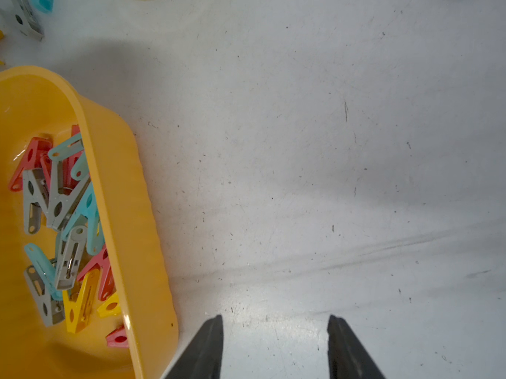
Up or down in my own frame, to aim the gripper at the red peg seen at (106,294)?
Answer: The gripper should go down.
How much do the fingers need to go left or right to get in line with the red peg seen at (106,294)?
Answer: Roughly 15.3 cm left.
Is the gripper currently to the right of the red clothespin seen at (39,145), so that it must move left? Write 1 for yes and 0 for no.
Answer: 1
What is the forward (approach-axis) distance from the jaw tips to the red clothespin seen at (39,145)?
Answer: Still 15.4 cm.
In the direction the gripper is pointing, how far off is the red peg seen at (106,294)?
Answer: Approximately 9.5 cm.
